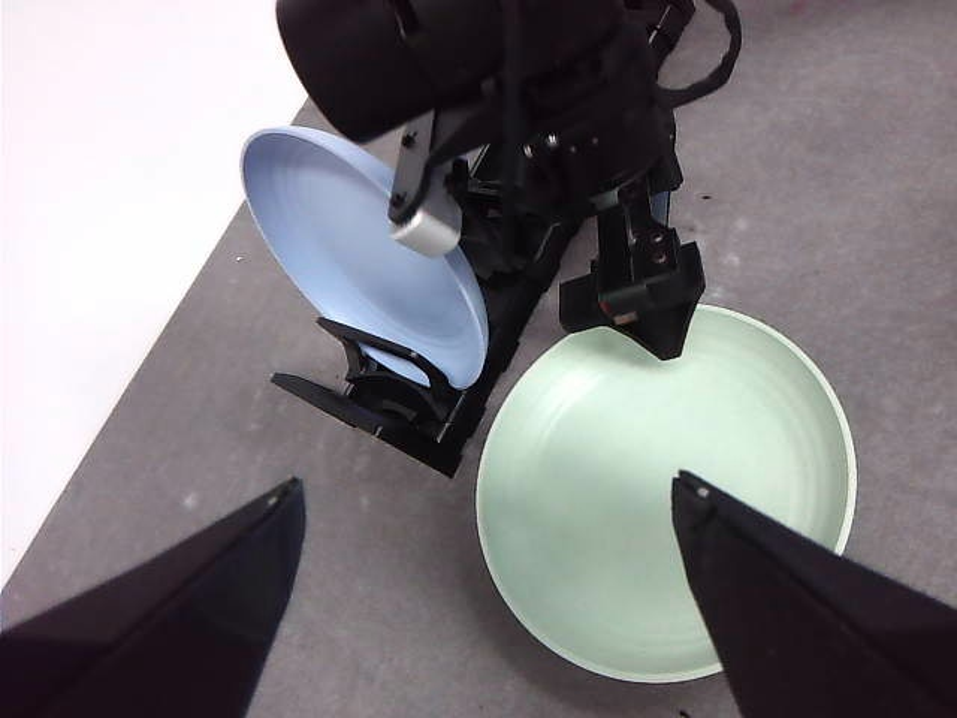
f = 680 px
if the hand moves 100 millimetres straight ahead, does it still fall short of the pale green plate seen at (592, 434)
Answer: Yep.
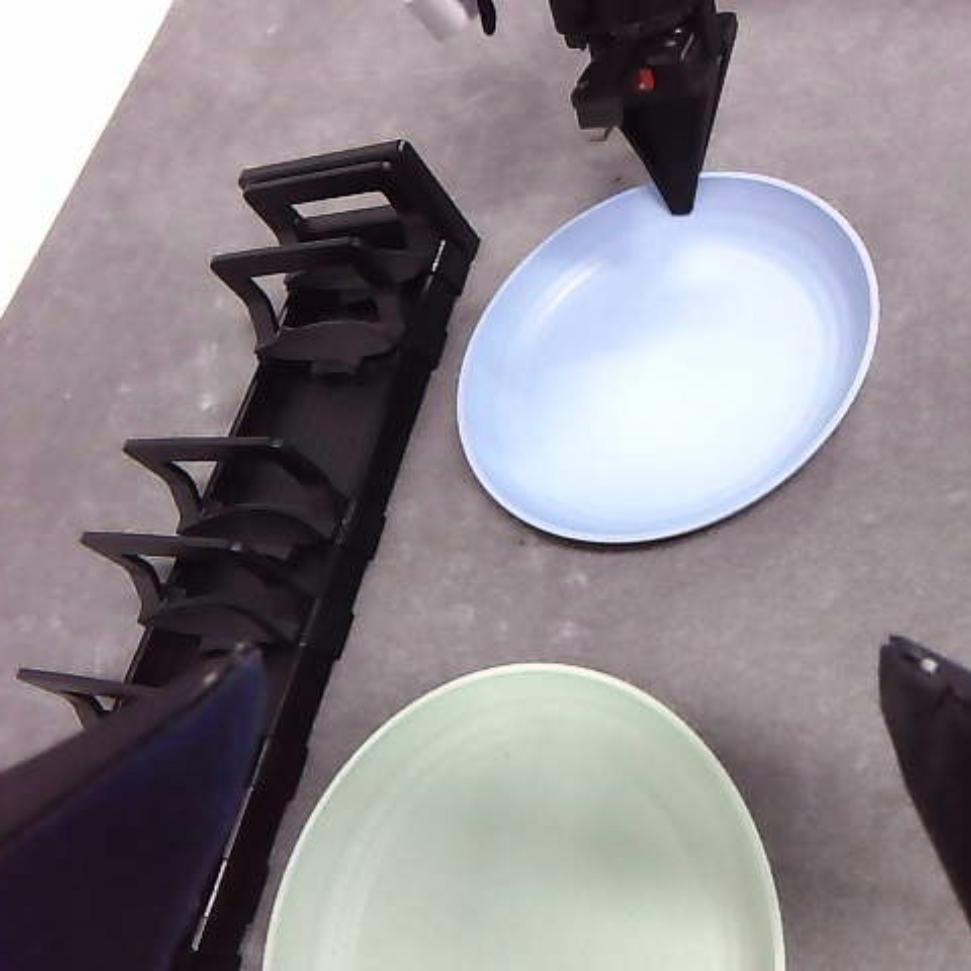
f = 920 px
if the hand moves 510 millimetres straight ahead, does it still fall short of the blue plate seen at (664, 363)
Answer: Nope.
